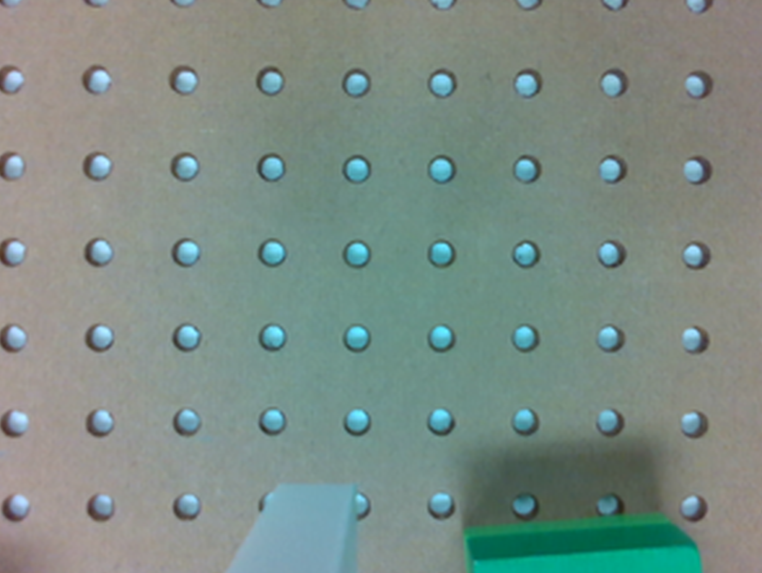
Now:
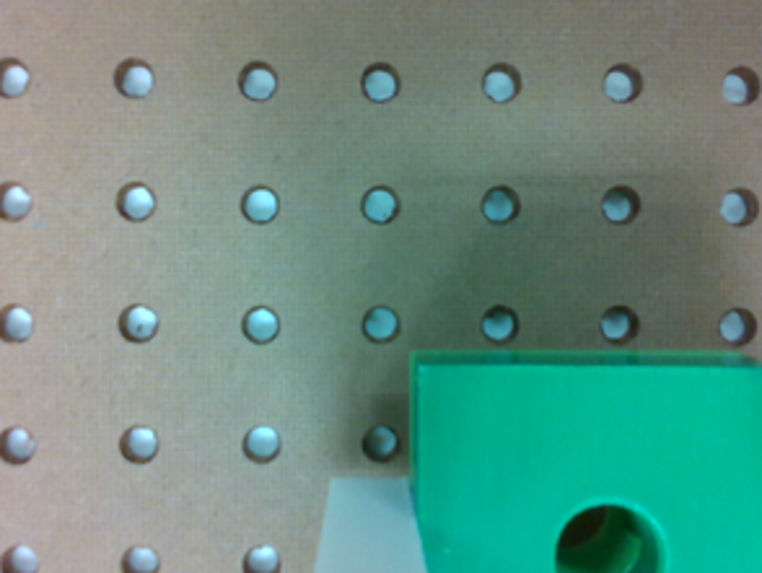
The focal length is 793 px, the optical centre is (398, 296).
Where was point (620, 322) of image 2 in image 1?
[611, 502]
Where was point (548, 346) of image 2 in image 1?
[559, 521]
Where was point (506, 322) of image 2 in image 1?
[530, 502]
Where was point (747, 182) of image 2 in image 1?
[700, 407]
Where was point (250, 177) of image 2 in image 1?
[350, 403]
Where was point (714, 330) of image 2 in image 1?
[677, 510]
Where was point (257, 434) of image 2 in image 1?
out of view
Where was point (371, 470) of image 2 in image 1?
out of view
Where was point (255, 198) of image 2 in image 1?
[353, 415]
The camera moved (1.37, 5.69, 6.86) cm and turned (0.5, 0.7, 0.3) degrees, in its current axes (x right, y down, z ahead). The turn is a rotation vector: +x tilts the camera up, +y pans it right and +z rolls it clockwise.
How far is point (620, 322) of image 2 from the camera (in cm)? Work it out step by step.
In image 1: (611, 502)
Lens distortion: small
Without the rotation = (611, 502) rotated by (-0.5, -0.7, -0.3) degrees = (602, 508)
Disparity in y = 508 - 322 = 186 px
Pixels from centre = 508 - 296 = 212 px
Depth = (focal length * move down - pixels from centre * move ahead) / disparity = (793 * 5.69 - 212 * 6.86) / 186 = (4512.17 - 1454.32) / 186 = 3057.85 / 186 = 16.4 cm
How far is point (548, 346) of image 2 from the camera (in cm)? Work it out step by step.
In image 1: (559, 521)
Lens distortion: small
Without the rotation = (559, 521) rotated by (-0.5, -0.7, -0.3) degrees = (551, 527)
Disparity in y = 527 - 346 = 181 px
Pixels from centre = 527 - 296 = 231 px
Depth = (focal length * move down - pixels from centre * move ahead) / disparity = (793 * 5.69 - 231 * 6.86) / 181 = (4512.17 - 1584.66) / 181 = 2927.51 / 181 = 16.2 cm
